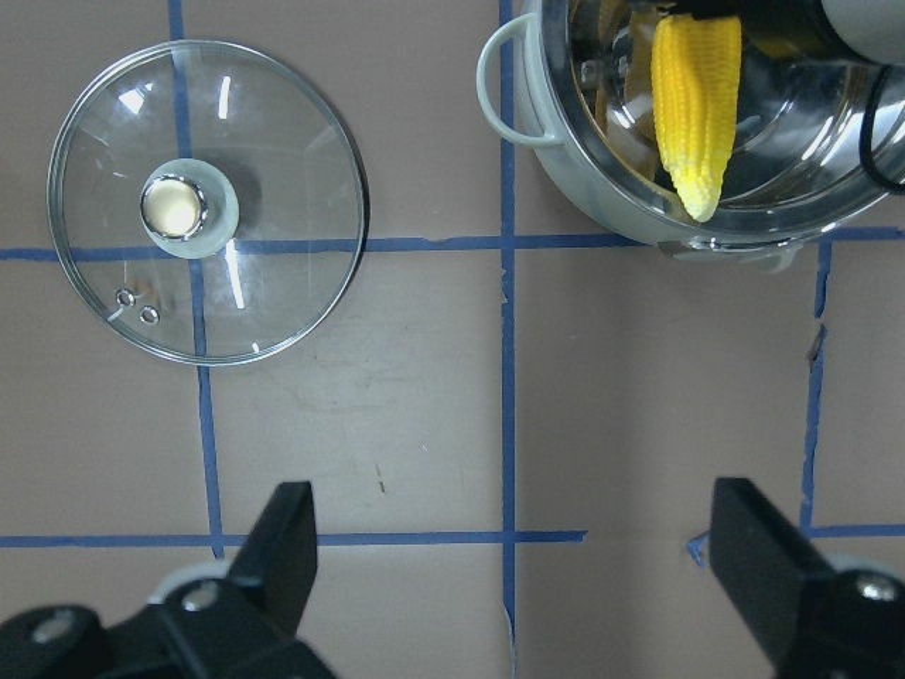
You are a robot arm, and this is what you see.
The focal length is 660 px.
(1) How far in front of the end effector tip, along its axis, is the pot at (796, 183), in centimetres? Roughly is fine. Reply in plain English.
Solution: The forward offset of the pot at (796, 183) from the gripper's fingertips along the gripper's axis is 28 centimetres.
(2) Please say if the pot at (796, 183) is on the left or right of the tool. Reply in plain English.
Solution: In the photo, the pot at (796, 183) is found to the right of the gripper.
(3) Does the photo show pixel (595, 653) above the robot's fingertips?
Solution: No.
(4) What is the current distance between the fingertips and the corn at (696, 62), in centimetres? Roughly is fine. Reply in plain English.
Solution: Measured from the fingertips, the corn at (696, 62) is 27 centimetres away.
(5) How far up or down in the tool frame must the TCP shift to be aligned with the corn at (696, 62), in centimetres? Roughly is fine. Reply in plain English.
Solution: The gripper's vertical error to the corn at (696, 62), expressed in its own frame, is 14 centimetres up.
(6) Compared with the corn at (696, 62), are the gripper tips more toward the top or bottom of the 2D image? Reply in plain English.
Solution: The gripper tips are closer to the bottom edge than the corn at (696, 62).
